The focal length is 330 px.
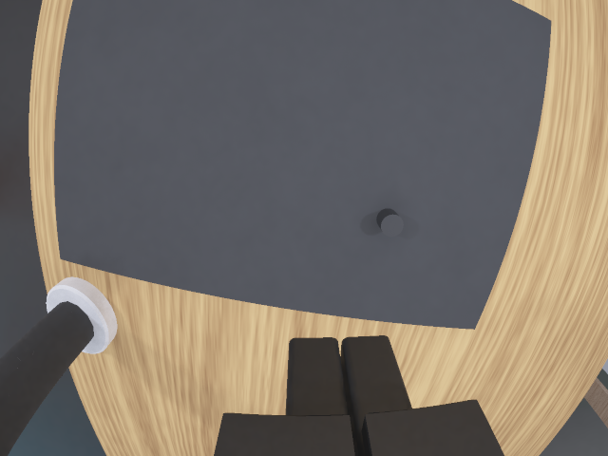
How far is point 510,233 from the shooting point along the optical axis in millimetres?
270

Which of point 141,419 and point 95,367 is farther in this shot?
point 141,419

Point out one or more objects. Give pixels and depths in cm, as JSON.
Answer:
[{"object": "cap", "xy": [389, 222], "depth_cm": 25.0}]

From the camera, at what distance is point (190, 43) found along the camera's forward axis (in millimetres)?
225

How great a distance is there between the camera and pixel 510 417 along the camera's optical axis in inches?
14.17

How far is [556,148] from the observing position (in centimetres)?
24.6

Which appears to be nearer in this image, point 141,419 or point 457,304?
point 457,304

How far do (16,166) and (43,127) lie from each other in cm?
105.8

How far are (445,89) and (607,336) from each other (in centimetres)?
43.4

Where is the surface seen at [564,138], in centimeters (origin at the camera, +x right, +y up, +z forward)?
(25.2, 8.7, 24.2)

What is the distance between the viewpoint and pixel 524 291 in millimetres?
293

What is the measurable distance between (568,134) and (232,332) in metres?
0.387

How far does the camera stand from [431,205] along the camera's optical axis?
264mm

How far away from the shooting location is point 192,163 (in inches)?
10.09

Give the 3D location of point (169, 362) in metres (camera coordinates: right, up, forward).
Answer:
(-0.149, -0.150, 0.326)

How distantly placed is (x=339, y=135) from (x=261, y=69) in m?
0.079

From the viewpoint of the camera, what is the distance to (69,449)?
1.476 metres
